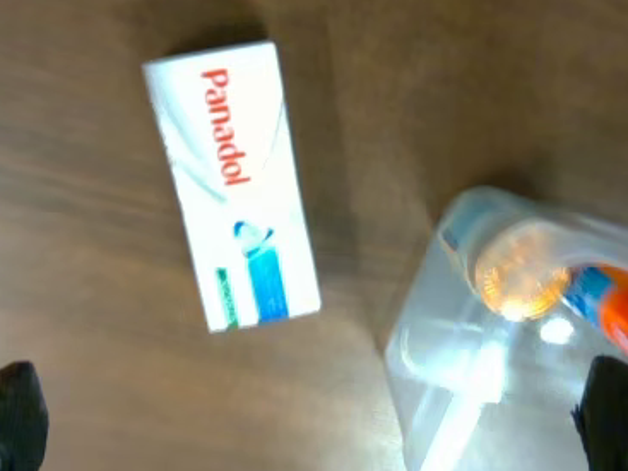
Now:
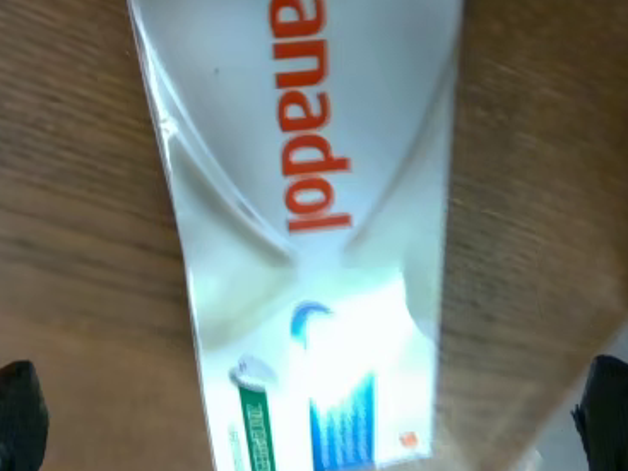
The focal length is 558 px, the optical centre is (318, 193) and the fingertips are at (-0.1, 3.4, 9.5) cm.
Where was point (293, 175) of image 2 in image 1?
[223, 160]
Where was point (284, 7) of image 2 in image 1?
[210, 94]
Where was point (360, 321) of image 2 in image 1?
[264, 227]
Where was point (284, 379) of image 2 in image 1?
[234, 259]
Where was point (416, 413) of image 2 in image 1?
[309, 287]
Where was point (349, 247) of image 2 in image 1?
[252, 191]
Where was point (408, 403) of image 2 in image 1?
[302, 279]
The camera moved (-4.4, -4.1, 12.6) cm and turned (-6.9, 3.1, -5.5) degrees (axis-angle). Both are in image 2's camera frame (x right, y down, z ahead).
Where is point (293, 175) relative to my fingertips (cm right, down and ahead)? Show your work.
Match in image 1: (223, 160)
Lens distortion: small
With the camera's turn undone = (223, 160) rotated by (6.9, -3.1, 5.5) degrees = (197, 80)
Shift in x = 197 - 293 = -96 px
Pixels from centre = 197 - 318 = -121 px
Depth = (focal length * move right - pixels from centre * move ahead) / shift = (558 * (-4.4) - (-121) * 12.6) / (-96) = (-2455.2 - (-1524.6)) / (-96) = -930.6 / (-96) = 9.7 cm
Right of the camera = (x - centre x) * depth / focal length = (293 - 318) * 9.7 / 558 = -0.4 cm
Down from the camera = (y - centre y) * depth / focal length = (175 - 193) * 9.7 / 558 = -0.3 cm
Offset = (right, down, depth) - fingertips = (-0.4, -0.3, 9.7) - (-0.1, 3.4, 9.5) = (-0.3, -3.7, 0.2) cm
Between the fingers? no
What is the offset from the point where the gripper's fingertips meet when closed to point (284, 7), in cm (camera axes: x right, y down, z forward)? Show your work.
Match in image 1: (210, 94)
Lens distortion: small
With the camera's turn undone = (210, 94) rotated by (6.9, -3.1, 5.5) degrees = (188, 9)
Shift in x = 188 - 284 = -96 px
Pixels from centre = 188 - 318 = -130 px
Depth = (focal length * move right - pixels from centre * move ahead) / shift = (558 * (-4.4) - (-130) * 12.6) / (-96) = (-2455.2 - (-1638)) / (-96) = -817.2 / (-96) = 8.5 cm
Right of the camera = (x - centre x) * depth / focal length = (284 - 318) * 8.5 / 558 = -0.5 cm
Down from the camera = (y - centre y) * depth / focal length = (7 - 193) * 8.5 / 558 = -2.8 cm
Offset = (right, down, depth) - fingertips = (-0.5, -2.8, 8.5) - (-0.1, 3.4, 9.5) = (-0.4, -6.2, -1.0) cm
Between the fingers? no
